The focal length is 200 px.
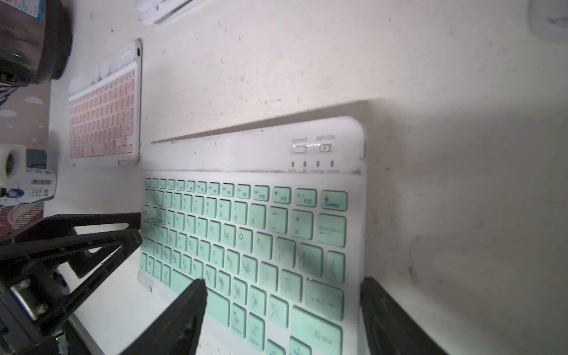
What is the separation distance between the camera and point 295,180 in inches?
4.45

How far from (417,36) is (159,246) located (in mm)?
242

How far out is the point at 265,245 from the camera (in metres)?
0.120

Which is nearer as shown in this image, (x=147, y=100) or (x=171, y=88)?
(x=171, y=88)

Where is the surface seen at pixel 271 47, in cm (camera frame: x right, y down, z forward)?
(-0.8, -8.9, 15.0)

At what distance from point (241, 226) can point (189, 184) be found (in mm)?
66

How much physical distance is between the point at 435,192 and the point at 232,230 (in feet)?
0.392

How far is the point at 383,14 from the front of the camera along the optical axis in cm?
11.3

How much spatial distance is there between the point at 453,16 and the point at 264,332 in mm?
184

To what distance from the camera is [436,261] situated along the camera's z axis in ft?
0.330

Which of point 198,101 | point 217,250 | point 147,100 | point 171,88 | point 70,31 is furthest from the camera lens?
point 70,31

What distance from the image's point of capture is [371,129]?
11.5cm

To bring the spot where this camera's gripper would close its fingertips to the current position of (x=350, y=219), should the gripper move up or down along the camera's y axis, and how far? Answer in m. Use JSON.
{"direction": "up", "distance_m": 0.031}

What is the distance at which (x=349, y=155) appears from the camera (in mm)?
98

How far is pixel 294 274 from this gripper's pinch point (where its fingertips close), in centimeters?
1.5

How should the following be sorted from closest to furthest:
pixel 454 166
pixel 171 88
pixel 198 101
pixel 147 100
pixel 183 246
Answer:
1. pixel 454 166
2. pixel 183 246
3. pixel 198 101
4. pixel 171 88
5. pixel 147 100

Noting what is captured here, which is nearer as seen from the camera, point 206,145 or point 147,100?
point 206,145

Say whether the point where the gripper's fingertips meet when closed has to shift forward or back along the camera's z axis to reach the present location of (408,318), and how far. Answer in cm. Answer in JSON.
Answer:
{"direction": "back", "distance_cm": 2.6}

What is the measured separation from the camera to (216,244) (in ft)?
0.472

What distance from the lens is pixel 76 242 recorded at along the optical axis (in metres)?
0.149

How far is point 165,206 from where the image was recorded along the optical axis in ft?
0.612

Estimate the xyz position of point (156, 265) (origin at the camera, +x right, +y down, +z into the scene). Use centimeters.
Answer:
(-11.9, 8.0, 19.0)

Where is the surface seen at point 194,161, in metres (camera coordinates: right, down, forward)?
(-0.072, -0.010, 0.165)

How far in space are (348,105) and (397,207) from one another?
62 millimetres

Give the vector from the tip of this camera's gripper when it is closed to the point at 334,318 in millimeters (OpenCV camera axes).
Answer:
(24, 14, 1)

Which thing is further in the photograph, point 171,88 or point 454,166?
point 171,88

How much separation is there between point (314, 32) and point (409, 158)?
9.6cm
